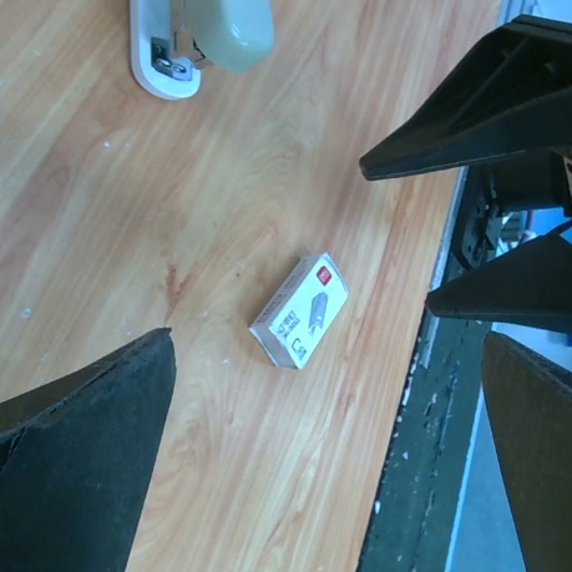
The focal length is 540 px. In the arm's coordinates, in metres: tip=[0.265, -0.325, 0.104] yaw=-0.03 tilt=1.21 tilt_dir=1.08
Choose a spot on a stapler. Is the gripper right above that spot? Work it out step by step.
Stapler: at (202, 18)
Going straight down, the gripper lands at: (134, 336)
Offset right in the picture ≈ -0.010 m, ignoring height (the point only appears right of the landing spot because of the viewpoint)
Offset up in the picture ≈ 0.110 m
Picture right, in the arm's axes = (cos(yaw), sin(yaw)) = (cos(-0.03), sin(-0.03)) = (1.000, -0.030)
Picture up, in the arm's axes = (-sin(yaw), cos(yaw)) = (0.030, 1.000)
Move = offset right * picture right + offset up * picture up = -0.010 * (1.000, -0.030) + 0.110 * (0.030, 1.000) = (-0.007, 0.110) m
Target = tip + move = (0.265, -0.325) + (-0.007, 0.110) = (0.258, -0.215) m
Length of the move = sqrt((-0.007)^2 + 0.110^2) = 0.110 m
Lined up (within 0.02 m)? 0.110 >= 0.02, so no
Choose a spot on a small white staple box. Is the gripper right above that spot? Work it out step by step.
Small white staple box: at (293, 322)
Going straight down, the gripper lands at: (134, 336)
Offset right in the picture ≈ 0.077 m
Offset up in the picture ≈ 0.008 m
Picture right, in the arm's axes = (cos(yaw), sin(yaw)) = (cos(-0.03), sin(-0.03)) = (1.000, -0.030)
Picture up, in the arm's axes = (-sin(yaw), cos(yaw)) = (0.030, 1.000)
Move = offset right * picture right + offset up * picture up = 0.077 * (1.000, -0.030) + 0.008 * (0.030, 1.000) = (0.077, 0.006) m
Target = tip + move = (0.265, -0.325) + (0.077, 0.006) = (0.342, -0.319) m
Length of the move = sqrt(0.077^2 + 0.006^2) = 0.077 m
Lined up (within 0.02 m)? 0.077 >= 0.02, so no
